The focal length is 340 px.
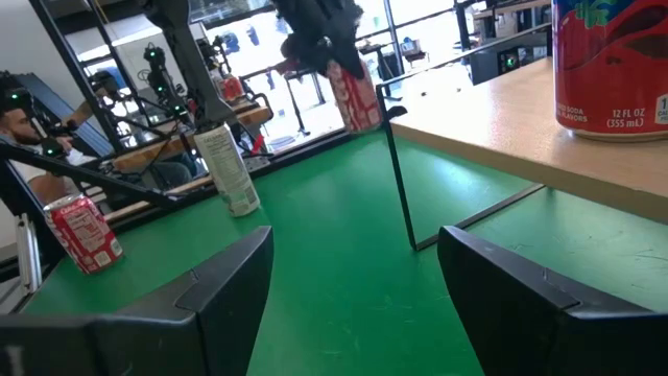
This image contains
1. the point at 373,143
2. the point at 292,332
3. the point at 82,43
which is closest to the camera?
the point at 292,332

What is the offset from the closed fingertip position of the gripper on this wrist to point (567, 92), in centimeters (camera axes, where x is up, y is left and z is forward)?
(6.7, -10.8, 6.1)

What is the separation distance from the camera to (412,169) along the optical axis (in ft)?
1.822

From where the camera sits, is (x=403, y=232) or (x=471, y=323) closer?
(x=471, y=323)

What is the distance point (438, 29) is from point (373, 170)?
9.488 feet

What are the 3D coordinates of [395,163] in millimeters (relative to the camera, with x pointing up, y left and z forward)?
(24, -58, 318)

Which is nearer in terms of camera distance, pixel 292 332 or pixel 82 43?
pixel 292 332

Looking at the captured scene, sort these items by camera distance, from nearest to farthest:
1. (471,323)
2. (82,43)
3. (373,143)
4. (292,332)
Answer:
(471,323) → (292,332) → (373,143) → (82,43)

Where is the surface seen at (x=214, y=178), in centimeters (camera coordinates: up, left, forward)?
(1.8, 20.3, 58.3)

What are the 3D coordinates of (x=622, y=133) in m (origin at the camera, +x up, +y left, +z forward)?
(0.026, -0.134, 0.155)

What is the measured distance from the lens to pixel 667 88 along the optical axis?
0.145m

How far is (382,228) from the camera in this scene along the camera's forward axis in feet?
1.377

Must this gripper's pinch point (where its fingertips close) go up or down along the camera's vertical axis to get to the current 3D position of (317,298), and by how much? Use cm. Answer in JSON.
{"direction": "down", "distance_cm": 9.0}

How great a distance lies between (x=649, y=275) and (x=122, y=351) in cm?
35.0

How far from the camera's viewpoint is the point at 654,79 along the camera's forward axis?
0.146 metres

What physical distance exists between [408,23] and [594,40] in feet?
10.423

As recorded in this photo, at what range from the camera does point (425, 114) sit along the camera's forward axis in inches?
11.58

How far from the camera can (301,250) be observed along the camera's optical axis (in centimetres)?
43.7

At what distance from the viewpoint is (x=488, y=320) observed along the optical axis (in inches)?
3.16

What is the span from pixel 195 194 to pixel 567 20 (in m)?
0.779

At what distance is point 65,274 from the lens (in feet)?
2.051

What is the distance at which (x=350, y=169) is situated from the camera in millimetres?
651

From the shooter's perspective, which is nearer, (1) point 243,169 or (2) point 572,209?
(2) point 572,209

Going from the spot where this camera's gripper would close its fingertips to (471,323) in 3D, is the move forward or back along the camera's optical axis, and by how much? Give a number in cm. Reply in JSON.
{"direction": "back", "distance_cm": 2.1}

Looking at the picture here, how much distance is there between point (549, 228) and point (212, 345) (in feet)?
1.189

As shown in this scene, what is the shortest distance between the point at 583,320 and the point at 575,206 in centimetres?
37.2

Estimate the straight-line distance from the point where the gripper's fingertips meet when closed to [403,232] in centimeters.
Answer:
30.2
